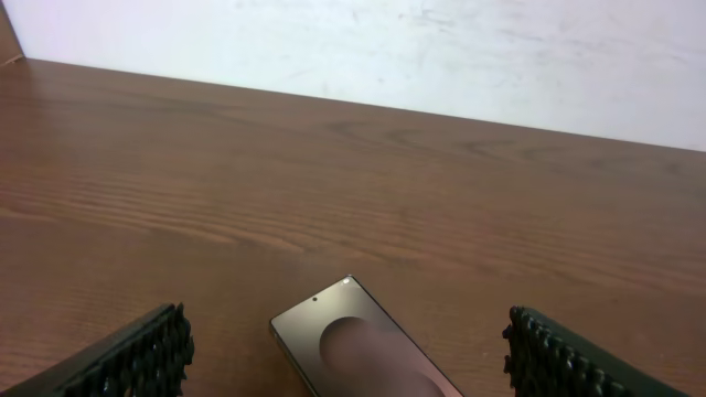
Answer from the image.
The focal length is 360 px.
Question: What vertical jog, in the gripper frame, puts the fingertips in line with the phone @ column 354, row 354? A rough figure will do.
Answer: 0.13 m down

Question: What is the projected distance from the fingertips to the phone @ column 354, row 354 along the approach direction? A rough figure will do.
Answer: 0.10 m

